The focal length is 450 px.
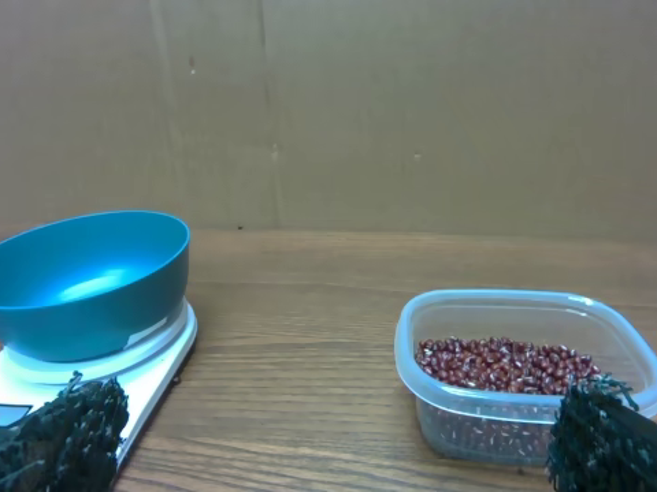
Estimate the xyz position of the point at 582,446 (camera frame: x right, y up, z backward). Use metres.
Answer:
(0.050, -0.040, -0.086)

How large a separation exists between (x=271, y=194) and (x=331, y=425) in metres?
0.379

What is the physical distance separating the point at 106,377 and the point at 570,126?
1.832ft

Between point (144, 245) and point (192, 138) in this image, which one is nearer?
point (144, 245)

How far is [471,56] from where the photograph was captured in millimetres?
517

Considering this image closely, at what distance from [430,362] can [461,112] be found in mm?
350

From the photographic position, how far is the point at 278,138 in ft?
1.954

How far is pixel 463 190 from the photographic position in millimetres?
586

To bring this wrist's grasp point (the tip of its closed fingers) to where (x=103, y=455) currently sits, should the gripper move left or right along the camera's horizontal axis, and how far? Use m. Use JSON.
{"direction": "left", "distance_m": 0.046}

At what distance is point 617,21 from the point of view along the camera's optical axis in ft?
1.567

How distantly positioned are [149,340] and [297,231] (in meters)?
0.315

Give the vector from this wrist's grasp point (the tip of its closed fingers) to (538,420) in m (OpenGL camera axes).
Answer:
(0.112, -0.061, -0.143)

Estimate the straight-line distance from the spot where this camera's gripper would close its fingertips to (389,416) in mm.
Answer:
254

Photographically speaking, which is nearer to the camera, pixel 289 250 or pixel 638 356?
pixel 638 356

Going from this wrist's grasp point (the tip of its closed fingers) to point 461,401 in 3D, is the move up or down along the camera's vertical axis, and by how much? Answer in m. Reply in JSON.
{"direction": "down", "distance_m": 0.052}

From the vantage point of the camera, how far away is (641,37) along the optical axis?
0.480 metres

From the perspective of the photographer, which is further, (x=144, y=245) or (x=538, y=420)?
(x=144, y=245)

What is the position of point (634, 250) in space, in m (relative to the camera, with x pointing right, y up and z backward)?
(0.387, -0.006, -0.544)

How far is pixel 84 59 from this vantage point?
0.591 m

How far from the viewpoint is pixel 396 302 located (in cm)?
46.5

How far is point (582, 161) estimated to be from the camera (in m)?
0.546

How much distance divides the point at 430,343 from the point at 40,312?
27.1 centimetres

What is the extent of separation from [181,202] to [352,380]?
0.417 m

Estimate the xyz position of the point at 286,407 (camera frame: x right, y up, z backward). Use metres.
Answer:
(-0.031, -0.123, -0.340)

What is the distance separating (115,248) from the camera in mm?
441

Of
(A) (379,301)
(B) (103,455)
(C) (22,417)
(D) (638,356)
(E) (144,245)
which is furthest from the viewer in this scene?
(A) (379,301)

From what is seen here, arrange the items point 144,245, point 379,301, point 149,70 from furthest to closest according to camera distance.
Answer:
point 149,70, point 379,301, point 144,245
